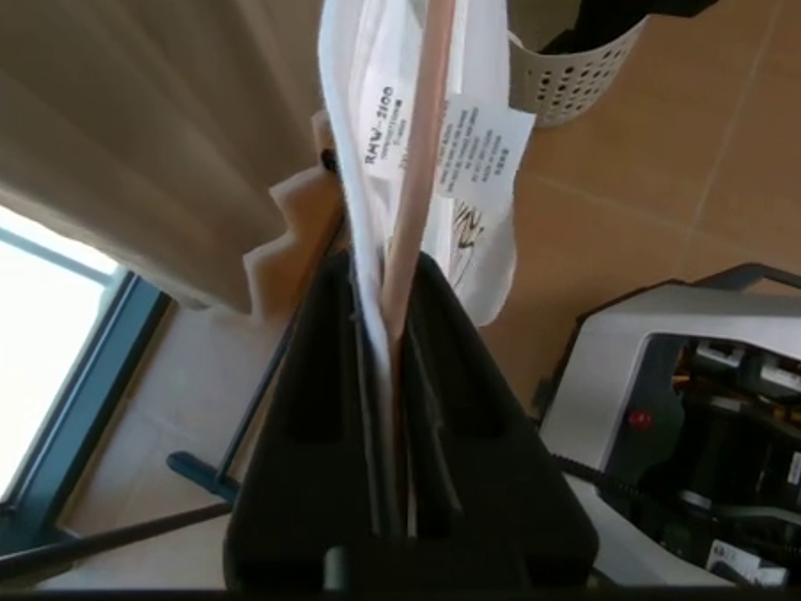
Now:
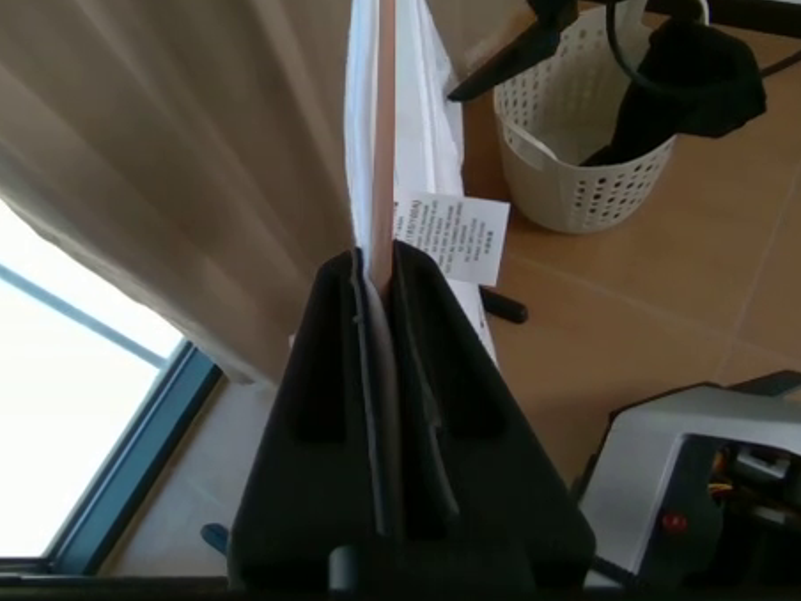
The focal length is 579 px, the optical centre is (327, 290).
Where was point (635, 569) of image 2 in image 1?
[602, 467]
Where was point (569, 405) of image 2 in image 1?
[532, 307]
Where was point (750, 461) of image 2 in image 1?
[708, 353]
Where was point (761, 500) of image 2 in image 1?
[717, 390]
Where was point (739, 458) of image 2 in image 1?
[698, 351]
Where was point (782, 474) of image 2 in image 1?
[737, 363]
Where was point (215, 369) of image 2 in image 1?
[163, 295]
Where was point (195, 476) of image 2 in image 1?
[156, 405]
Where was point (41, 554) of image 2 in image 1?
[0, 498]
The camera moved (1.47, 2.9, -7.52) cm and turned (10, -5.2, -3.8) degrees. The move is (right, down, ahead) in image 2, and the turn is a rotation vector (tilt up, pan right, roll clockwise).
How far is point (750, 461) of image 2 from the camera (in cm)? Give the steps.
Match in image 1: (708, 353)
Lens distortion: too large to triangulate
Depth by eye ≈ 96.5 cm
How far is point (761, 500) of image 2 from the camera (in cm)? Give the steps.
Match in image 1: (717, 390)
Lens distortion: too large to triangulate
Depth by eye ≈ 93.2 cm
